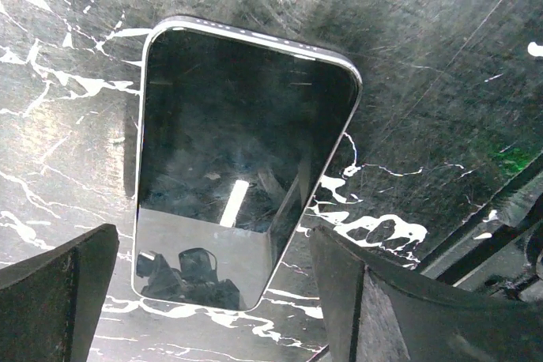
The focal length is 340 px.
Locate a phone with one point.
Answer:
(243, 158)
